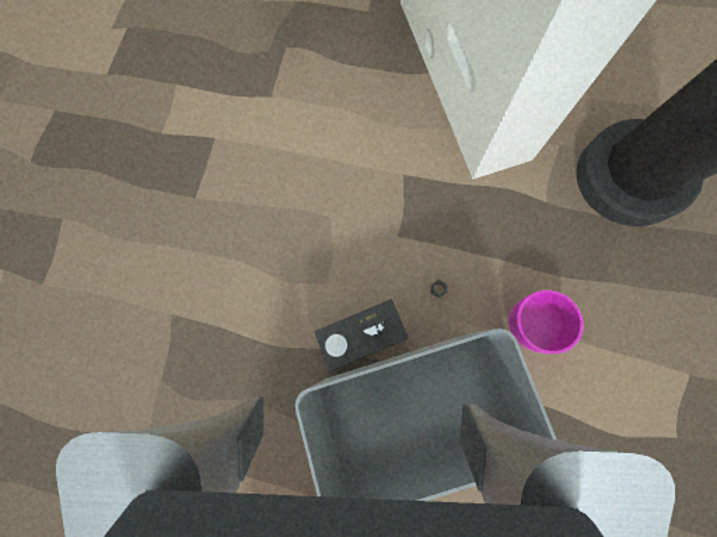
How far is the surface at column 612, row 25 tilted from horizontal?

approx. 90 deg

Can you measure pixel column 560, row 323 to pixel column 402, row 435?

approx. 6.1in

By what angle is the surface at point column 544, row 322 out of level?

approx. 0 deg

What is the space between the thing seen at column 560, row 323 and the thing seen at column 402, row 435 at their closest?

approx. 0.8in

